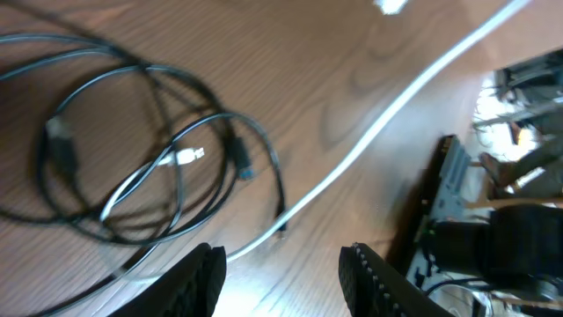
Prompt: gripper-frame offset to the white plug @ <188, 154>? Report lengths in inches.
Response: It's 3.1 in left, 1.1 in down and 5.6 in forward in the gripper's frame.

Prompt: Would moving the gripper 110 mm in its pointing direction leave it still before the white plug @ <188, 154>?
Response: Yes

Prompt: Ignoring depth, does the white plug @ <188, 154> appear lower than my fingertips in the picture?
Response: No.

